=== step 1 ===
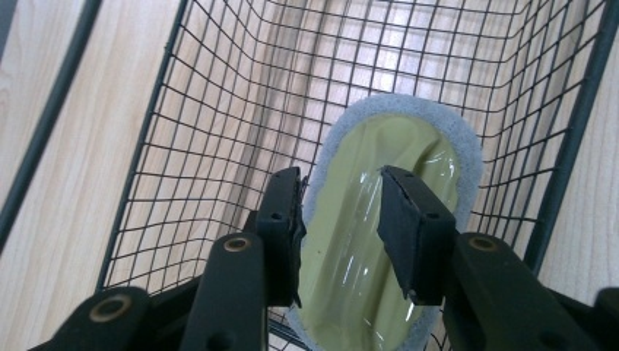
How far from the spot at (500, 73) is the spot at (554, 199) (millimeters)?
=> 108 mm
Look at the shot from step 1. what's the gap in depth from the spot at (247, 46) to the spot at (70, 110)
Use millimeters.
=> 43 mm
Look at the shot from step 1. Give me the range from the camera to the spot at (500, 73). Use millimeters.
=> 165 mm
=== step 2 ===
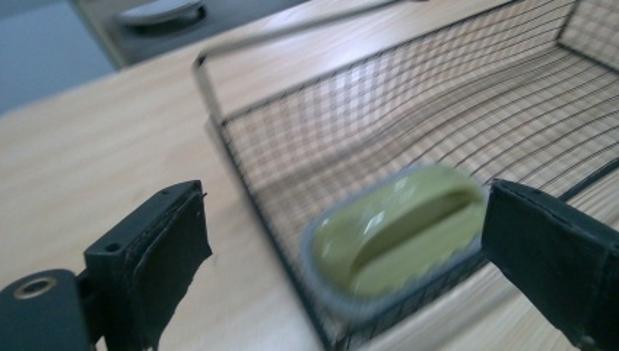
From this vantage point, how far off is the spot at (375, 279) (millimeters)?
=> 176 mm
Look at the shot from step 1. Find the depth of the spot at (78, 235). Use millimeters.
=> 242 mm
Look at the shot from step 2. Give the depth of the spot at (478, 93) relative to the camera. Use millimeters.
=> 309 mm
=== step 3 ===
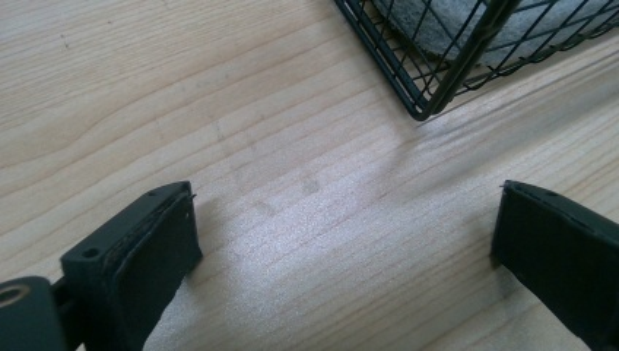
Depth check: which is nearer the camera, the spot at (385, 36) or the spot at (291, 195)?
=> The spot at (291, 195)
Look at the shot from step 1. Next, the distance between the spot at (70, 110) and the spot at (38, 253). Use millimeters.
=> 118 mm
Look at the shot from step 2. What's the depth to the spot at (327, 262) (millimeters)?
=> 176 mm
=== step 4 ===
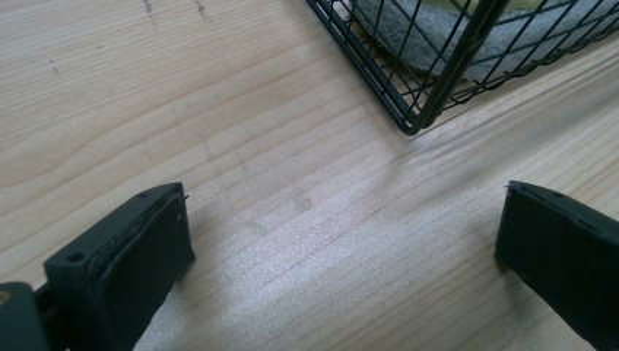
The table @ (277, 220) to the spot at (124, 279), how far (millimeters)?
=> 50 mm
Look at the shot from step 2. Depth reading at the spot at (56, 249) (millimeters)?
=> 247 mm
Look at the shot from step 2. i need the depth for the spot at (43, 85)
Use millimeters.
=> 1128 mm
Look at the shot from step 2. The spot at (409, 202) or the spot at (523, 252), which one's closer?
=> The spot at (523, 252)
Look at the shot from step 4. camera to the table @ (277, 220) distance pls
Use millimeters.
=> 103 mm
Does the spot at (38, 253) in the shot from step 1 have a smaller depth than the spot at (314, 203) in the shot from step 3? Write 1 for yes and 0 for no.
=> 0
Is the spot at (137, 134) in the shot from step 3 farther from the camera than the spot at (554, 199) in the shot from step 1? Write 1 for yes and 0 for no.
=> 1
